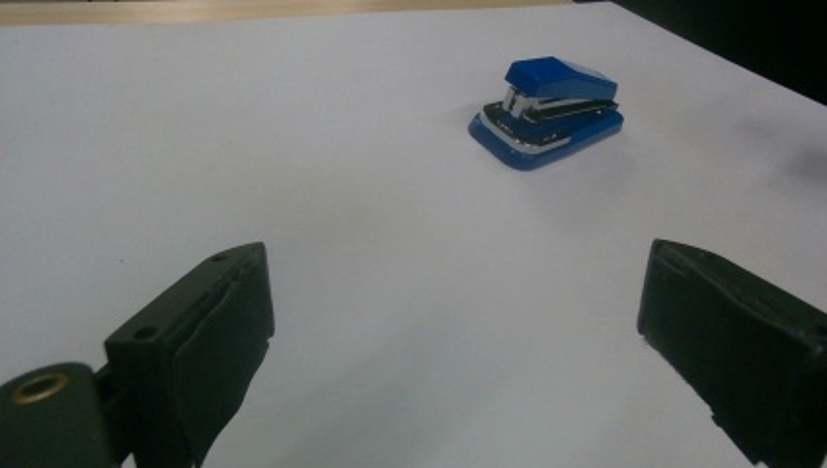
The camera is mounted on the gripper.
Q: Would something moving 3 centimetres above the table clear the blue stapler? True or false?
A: False
